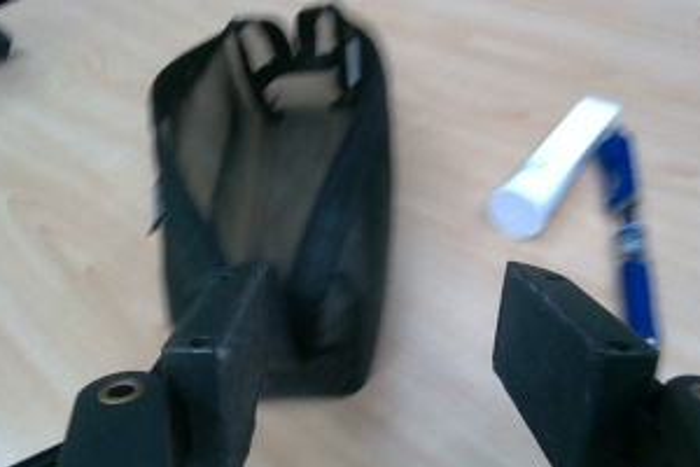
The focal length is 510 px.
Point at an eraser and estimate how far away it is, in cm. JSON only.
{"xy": [523, 201], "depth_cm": 22.1}
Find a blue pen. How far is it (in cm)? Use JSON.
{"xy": [617, 157], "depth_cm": 24.7}
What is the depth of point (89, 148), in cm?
31.8
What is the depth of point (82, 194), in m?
0.289
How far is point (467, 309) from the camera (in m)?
0.214
